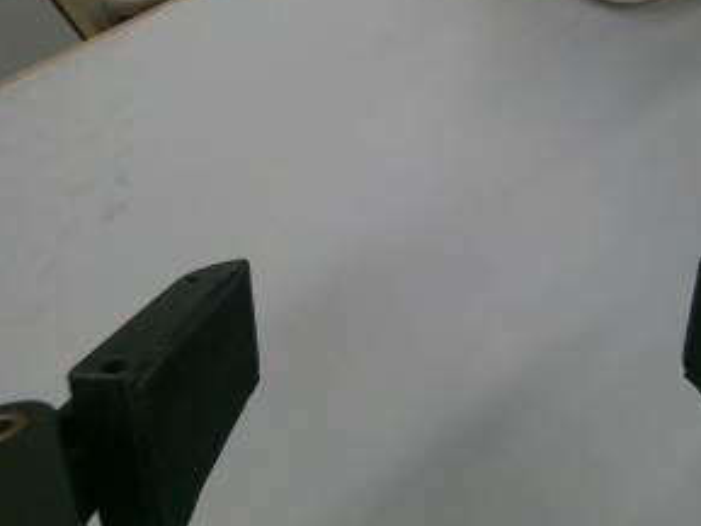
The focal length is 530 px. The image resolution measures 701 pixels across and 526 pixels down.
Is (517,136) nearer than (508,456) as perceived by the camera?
No

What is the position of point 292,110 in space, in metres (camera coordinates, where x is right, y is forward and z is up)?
(-0.028, 0.267, 0.076)

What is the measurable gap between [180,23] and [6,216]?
0.17 m

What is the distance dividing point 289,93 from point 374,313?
146mm

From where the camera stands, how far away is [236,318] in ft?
0.30

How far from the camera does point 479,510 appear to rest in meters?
0.14

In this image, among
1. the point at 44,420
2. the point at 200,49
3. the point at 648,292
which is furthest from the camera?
the point at 200,49

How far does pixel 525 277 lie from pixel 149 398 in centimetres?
13.5

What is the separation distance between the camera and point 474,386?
6.21 inches

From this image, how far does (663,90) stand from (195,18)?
0.957 ft

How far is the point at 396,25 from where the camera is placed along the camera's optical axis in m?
0.28

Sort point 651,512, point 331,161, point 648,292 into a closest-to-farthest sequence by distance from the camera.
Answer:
1. point 651,512
2. point 648,292
3. point 331,161

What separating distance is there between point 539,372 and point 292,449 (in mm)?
79

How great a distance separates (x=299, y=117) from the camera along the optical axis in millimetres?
262

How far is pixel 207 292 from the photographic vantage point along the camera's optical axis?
0.284 feet

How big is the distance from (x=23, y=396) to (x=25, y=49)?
4.116 ft

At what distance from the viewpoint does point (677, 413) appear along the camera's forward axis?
0.441 feet

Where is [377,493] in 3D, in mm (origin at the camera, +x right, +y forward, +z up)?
(8, 149, -65)

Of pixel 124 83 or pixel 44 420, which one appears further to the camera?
pixel 124 83

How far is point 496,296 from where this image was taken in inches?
6.80

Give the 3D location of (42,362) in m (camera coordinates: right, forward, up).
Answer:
(-0.117, 0.218, -0.038)

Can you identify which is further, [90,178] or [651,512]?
[90,178]

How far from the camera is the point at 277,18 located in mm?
326
